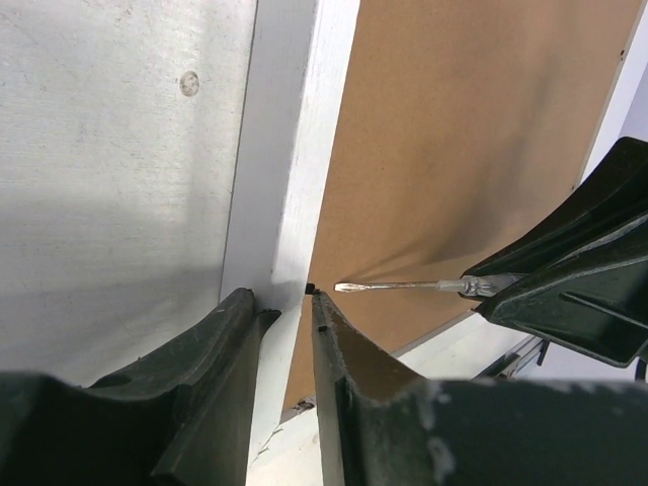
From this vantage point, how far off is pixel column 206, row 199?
14.3 cm
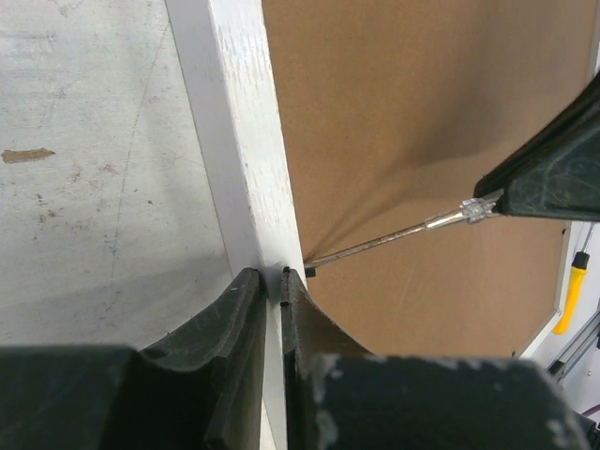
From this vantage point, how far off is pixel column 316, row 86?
15.6 cm
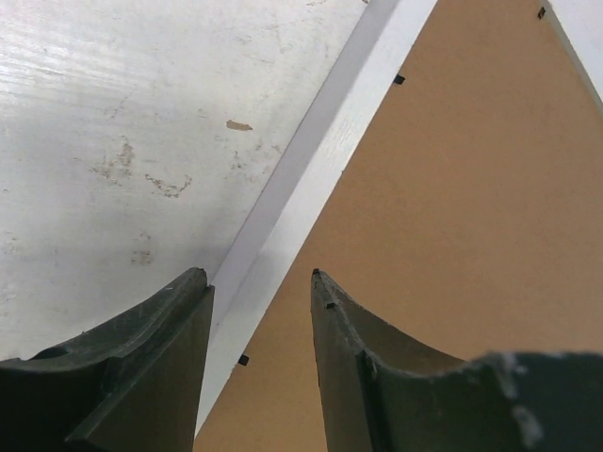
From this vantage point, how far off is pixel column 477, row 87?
23.6 cm
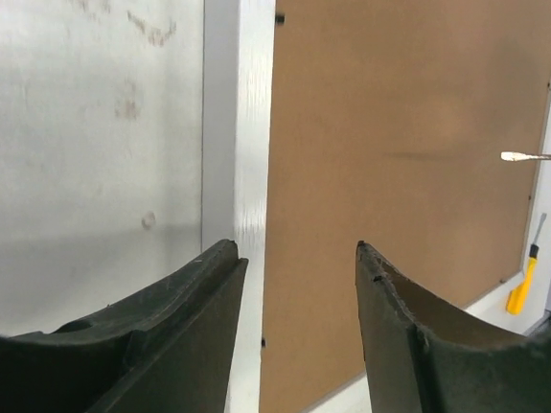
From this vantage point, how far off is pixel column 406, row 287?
9.7 cm
